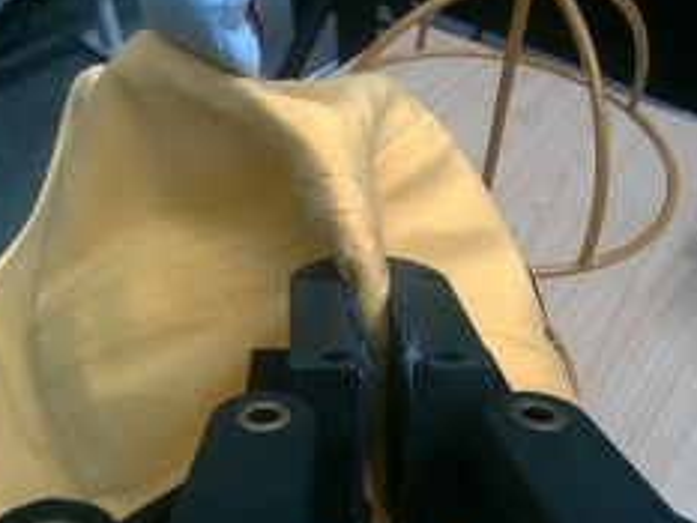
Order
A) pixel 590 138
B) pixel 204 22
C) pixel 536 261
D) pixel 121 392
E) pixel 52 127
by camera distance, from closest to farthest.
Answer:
pixel 204 22 → pixel 121 392 → pixel 536 261 → pixel 590 138 → pixel 52 127

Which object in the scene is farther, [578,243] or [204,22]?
[578,243]

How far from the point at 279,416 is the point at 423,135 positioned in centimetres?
10.9

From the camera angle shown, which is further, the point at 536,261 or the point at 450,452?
the point at 536,261

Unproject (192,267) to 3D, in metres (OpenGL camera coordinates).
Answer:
(-0.035, -0.001, -0.145)

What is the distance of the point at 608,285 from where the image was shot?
475mm

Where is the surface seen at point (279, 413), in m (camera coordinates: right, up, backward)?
(-0.008, -0.017, -0.073)

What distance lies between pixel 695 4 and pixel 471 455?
4.144 feet

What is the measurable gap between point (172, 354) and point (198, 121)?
0.167 feet

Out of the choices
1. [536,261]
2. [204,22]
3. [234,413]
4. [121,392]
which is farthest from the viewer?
[536,261]

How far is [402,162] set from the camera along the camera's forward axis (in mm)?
162

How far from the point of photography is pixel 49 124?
1611 millimetres

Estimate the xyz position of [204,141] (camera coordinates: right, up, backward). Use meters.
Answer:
(-0.031, 0.026, -0.139)

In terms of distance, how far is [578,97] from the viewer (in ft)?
2.093

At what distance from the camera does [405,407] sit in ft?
0.272

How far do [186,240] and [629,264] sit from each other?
421 millimetres

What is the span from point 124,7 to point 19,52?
37.3cm

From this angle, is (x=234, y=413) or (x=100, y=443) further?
(x=100, y=443)

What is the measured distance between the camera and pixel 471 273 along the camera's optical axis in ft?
0.489

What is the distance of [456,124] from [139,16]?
1716 millimetres

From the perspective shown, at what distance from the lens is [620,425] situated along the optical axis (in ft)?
1.306

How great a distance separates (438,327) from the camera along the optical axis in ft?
0.290

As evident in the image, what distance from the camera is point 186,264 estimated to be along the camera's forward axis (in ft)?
0.478
